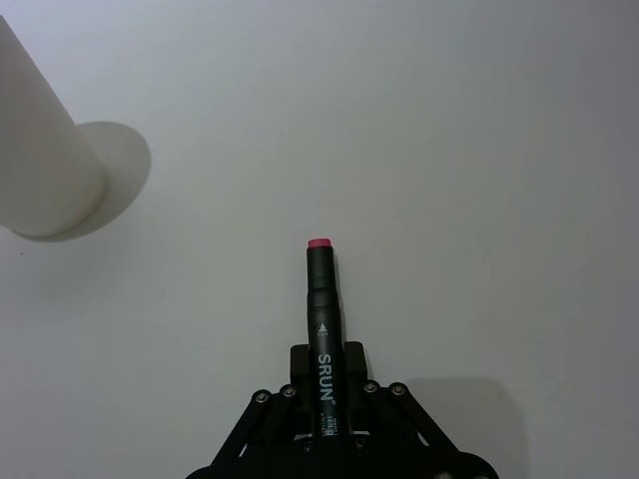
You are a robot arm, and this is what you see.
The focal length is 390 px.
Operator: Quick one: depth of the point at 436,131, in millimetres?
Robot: 231 millimetres
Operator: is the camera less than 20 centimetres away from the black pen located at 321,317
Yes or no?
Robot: yes
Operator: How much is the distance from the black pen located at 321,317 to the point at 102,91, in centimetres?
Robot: 23.0 centimetres
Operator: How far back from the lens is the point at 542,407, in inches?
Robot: 6.5 inches
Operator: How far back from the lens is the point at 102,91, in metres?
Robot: 0.272 metres
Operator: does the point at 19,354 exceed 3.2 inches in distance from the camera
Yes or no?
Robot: yes
